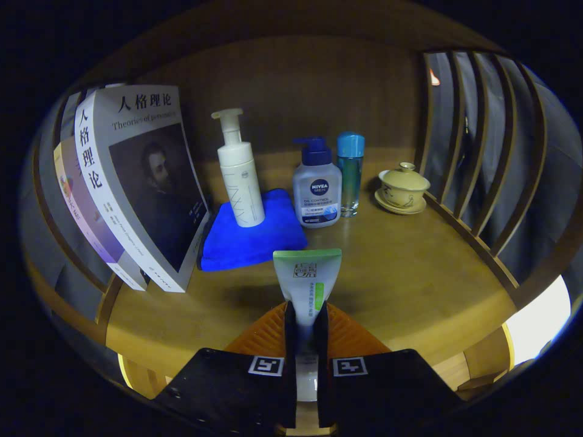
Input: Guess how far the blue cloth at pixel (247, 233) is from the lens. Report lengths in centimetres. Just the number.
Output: 24.7
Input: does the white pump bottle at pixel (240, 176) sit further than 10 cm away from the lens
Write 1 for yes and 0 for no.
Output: 1
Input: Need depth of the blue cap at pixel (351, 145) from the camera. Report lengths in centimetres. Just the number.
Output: 22.7
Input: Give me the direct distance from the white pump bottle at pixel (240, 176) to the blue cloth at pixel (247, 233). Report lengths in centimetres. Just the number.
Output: 8.2
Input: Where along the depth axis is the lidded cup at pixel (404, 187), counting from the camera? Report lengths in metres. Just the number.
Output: 0.255
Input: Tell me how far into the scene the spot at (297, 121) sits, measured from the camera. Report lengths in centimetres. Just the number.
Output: 29.0
